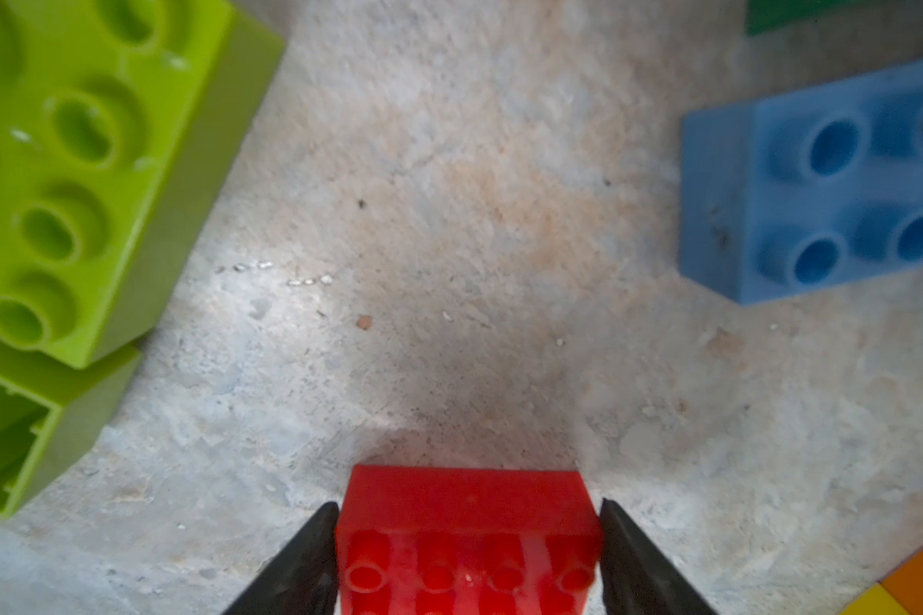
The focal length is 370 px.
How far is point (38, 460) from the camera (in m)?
0.069
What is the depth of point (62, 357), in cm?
6.6
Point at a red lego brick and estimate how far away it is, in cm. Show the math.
Pixel: (452, 541)
Endpoints: (336, 540), (602, 540)
Span in the image = 602 - 336 = 266 px
Real span ≈ 6.0 cm
Distance = focal length × real span / span in the image = 370 × 6.0 / 266 = 8.3 cm
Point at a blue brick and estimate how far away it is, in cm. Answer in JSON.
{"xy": [843, 179], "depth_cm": 6.0}
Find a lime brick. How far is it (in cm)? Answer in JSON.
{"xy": [115, 66], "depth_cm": 5.1}
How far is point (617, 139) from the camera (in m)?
0.076
